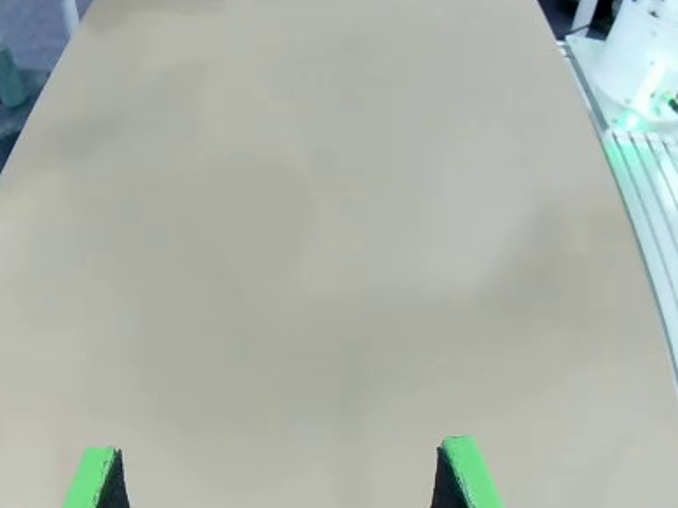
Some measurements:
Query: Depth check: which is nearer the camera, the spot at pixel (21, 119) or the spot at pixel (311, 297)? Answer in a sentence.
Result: The spot at pixel (311, 297) is nearer.
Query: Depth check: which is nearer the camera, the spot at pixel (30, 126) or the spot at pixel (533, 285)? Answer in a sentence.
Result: The spot at pixel (533, 285) is nearer.
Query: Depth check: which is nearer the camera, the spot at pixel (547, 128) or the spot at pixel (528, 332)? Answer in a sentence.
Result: The spot at pixel (528, 332) is nearer.
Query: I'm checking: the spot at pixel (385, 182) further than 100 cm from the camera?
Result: no
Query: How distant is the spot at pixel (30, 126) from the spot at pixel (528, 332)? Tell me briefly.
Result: Best guess: 51.6 cm.
